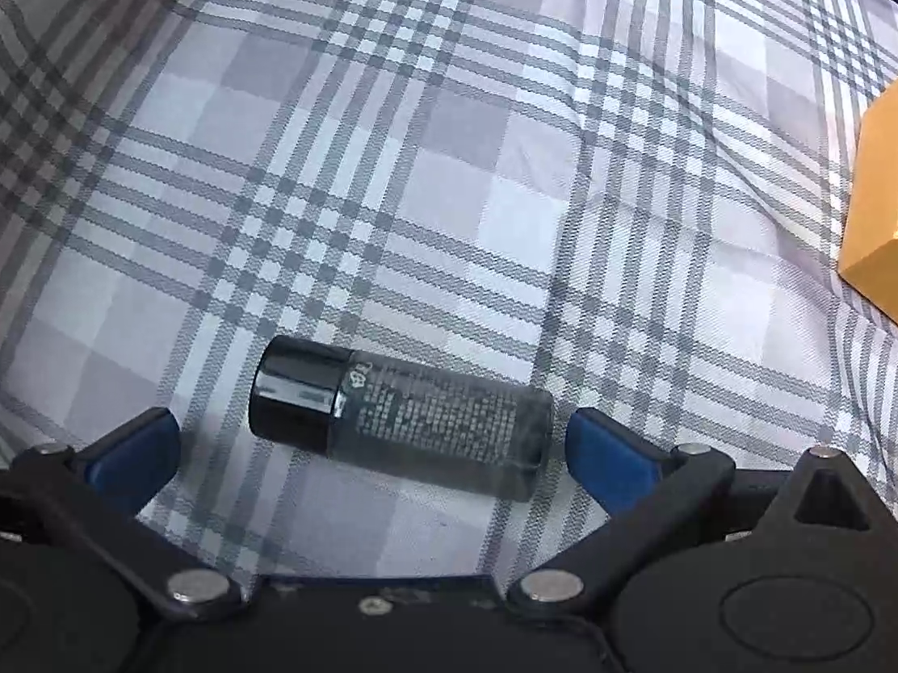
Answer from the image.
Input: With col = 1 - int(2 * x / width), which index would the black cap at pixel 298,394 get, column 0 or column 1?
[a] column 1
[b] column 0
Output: a
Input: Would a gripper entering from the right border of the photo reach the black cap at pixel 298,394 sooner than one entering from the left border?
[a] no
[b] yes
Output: a
